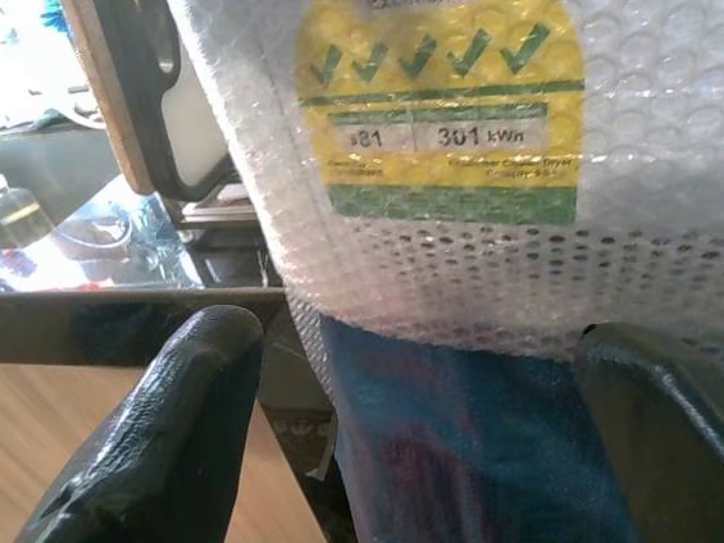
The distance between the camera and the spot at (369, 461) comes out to 32.7 cm.
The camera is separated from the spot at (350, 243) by 19.7 cm.
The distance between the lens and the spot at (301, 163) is 17.8 cm.
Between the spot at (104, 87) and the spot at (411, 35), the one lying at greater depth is the spot at (104, 87).
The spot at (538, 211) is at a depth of 15.6 cm.
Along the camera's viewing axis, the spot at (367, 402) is 29.4 cm out.
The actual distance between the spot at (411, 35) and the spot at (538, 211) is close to 6.3 cm.
